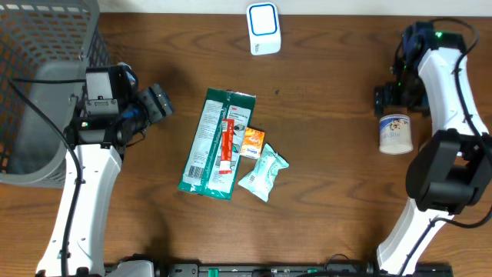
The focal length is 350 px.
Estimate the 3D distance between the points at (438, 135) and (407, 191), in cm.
12.2
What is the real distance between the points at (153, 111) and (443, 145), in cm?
49.7
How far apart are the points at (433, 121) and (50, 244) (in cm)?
57.2
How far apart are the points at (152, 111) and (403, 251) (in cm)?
53.1
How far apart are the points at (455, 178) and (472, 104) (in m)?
0.114
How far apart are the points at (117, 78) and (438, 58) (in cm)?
52.7
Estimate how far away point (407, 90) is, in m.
0.722
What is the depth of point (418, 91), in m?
0.720
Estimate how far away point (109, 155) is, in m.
0.490
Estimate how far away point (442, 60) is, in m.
0.574
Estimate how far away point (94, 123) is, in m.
0.515
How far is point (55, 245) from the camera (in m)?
0.416
